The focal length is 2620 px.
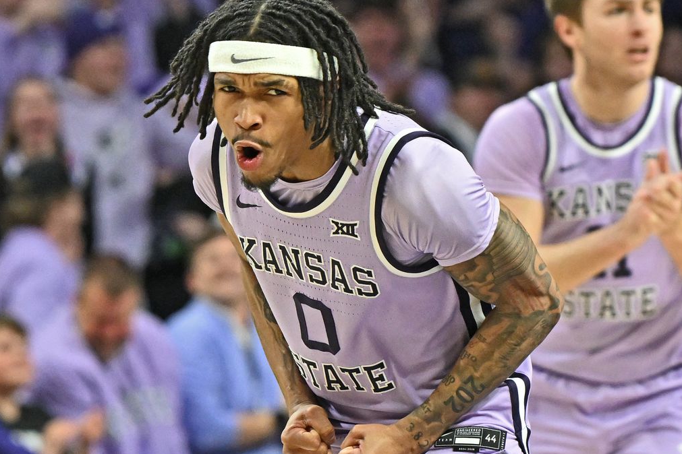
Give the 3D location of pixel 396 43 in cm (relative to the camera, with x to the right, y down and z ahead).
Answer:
(41, -135, 1918)

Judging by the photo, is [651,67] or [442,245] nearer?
[442,245]

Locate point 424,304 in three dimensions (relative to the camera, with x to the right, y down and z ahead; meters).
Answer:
(0.21, 0.19, 6.48)

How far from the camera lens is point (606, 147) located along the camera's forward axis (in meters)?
8.73

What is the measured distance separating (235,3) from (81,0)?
10313 millimetres

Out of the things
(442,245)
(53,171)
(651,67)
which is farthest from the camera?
(53,171)

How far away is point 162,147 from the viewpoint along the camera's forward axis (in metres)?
16.3

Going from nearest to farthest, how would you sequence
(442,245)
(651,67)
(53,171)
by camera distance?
1. (442,245)
2. (651,67)
3. (53,171)

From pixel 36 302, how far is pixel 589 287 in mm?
6123

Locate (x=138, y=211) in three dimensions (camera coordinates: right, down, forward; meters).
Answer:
(-1.23, -0.09, 15.88)

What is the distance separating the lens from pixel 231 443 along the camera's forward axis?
13.3 metres

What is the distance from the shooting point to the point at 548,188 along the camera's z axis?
868 cm

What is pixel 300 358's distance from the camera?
689cm

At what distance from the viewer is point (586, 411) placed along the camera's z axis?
8661 millimetres

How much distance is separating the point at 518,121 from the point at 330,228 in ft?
7.68

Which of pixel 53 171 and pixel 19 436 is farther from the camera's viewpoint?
pixel 53 171

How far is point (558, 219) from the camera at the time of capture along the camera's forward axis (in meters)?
8.71

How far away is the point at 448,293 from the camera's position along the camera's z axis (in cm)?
651

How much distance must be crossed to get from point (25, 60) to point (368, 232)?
10.1 m

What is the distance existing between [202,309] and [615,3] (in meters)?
5.29

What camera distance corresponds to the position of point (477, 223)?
6109 mm

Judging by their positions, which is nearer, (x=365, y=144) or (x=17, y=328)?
(x=365, y=144)

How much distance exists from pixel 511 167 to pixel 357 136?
7.74 ft
